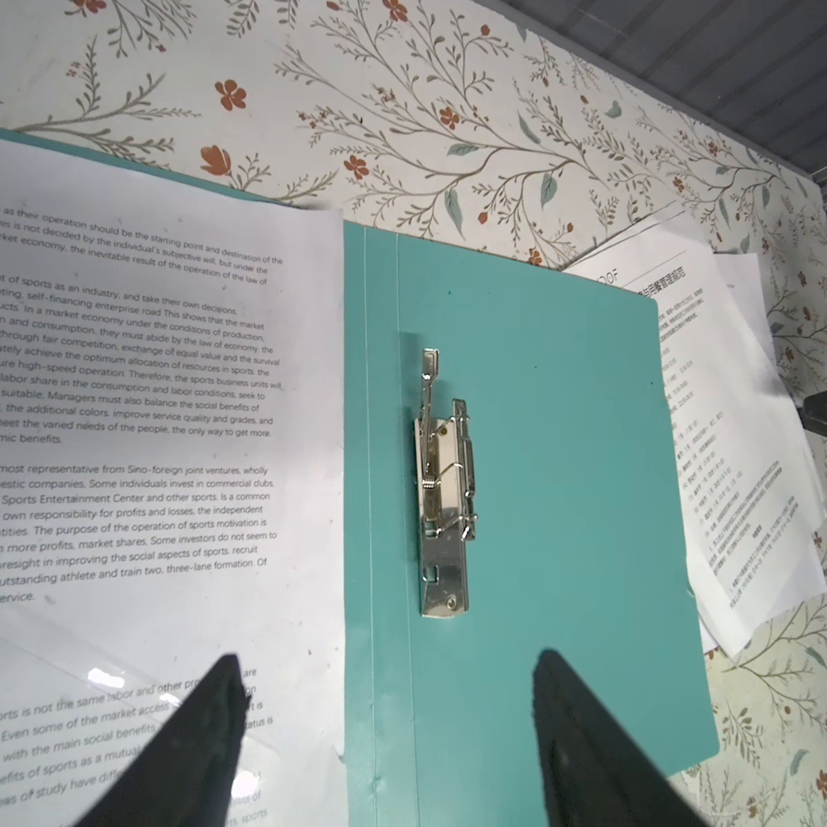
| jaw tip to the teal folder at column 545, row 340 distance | 10.7 inches |
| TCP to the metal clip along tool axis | 6.3 inches |
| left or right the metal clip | Right |
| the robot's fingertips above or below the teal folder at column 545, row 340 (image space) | Below |
